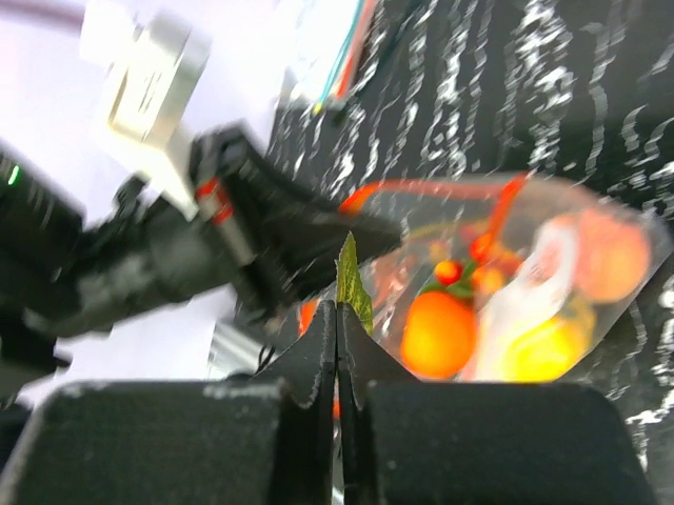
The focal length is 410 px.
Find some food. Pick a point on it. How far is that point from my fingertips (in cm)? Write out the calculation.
Where the fingertips would meet: pixel (336, 310), depth ≈ 14.9 cm
Food: pixel (440, 328), depth ≈ 34.4 cm
Ahead = object depth - fingertip depth = 34.4 - 14.9 = 19.5 cm
Right of the fingertips ≈ 8.5 cm
Down from the fingertips ≈ 4.0 cm
Total distance = sqrt(ahead^2 + right^2 + down^2) = sqrt(19.5^2 + 8.5^2 + 4.0^2) = 21.6 cm
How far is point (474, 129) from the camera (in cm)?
48.8
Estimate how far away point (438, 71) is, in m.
0.538
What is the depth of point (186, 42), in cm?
15.7
